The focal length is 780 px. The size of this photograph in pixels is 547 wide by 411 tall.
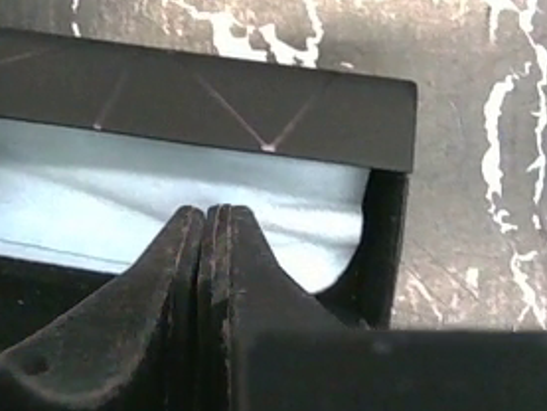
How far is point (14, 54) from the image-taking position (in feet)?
0.481

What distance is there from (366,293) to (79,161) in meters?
0.069

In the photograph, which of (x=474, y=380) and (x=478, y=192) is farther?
(x=478, y=192)

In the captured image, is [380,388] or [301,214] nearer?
[380,388]

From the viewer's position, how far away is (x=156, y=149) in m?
0.159

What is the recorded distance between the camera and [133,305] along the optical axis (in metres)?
0.094

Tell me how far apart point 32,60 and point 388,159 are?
0.232 ft

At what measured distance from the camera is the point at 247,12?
174 millimetres

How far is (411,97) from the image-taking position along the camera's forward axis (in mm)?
151

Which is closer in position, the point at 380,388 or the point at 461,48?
the point at 380,388

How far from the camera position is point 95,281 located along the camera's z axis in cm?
17.4

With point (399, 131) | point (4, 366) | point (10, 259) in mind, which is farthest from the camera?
point (10, 259)

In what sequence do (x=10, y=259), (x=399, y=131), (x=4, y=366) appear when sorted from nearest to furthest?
1. (x=4, y=366)
2. (x=399, y=131)
3. (x=10, y=259)

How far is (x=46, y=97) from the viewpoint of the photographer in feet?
0.479

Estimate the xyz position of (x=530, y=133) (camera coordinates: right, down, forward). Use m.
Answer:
(0.059, -0.017, 0.180)

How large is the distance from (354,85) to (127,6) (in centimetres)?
5.9

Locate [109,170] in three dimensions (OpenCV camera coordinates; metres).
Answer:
(-0.035, -0.007, 0.165)

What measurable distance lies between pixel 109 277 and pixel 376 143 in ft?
0.222

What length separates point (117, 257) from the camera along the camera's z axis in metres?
0.172

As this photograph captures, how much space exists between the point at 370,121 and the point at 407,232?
0.140 ft

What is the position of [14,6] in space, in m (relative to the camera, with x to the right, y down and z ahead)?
(-0.060, -0.046, 0.174)

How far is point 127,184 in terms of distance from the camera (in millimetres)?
166

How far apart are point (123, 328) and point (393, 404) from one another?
0.183 feet
